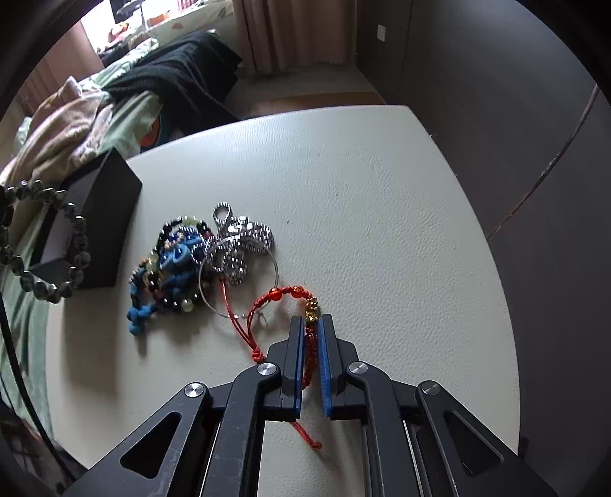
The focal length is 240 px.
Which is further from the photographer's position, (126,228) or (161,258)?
(126,228)

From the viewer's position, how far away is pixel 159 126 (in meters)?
0.44

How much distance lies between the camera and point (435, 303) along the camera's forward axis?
0.12 metres

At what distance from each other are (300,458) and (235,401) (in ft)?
0.26

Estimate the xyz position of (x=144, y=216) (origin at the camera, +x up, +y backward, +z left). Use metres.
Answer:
(0.041, -0.172, 0.149)

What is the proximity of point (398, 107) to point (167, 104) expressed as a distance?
1.918ft

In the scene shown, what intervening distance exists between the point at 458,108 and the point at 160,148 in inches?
28.13

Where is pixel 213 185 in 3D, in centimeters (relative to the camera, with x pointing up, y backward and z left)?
(6.4, -17.6, 7.9)

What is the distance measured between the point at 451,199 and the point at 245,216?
6.05 inches

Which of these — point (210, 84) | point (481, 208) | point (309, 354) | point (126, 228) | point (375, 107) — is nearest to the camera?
point (309, 354)

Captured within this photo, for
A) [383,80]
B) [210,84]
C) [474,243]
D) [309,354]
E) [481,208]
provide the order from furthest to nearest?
1. [383,80]
2. [210,84]
3. [481,208]
4. [474,243]
5. [309,354]

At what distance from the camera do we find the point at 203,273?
13.7 centimetres

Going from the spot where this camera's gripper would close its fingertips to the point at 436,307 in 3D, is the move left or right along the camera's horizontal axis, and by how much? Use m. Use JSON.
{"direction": "right", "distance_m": 0.074}

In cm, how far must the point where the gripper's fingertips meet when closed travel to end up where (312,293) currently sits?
2.0

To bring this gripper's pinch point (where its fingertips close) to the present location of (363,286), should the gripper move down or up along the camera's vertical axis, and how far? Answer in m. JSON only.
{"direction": "up", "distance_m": 0.023}

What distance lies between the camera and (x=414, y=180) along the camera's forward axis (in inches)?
6.28

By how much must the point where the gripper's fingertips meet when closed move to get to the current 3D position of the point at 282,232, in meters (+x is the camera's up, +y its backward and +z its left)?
(0.056, -0.023, 0.018)

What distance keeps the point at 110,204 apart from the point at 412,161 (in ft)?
0.85

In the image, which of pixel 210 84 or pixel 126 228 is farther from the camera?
pixel 210 84

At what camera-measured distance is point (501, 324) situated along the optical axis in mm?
110

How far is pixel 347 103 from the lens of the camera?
3.037ft

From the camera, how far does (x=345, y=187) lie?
0.16 meters

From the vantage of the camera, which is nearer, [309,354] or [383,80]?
[309,354]

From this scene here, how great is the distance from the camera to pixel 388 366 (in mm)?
113

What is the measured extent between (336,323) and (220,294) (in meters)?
0.07

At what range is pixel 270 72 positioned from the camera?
1.08 metres

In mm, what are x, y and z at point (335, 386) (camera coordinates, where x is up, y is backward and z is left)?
(-40, -68, -8)
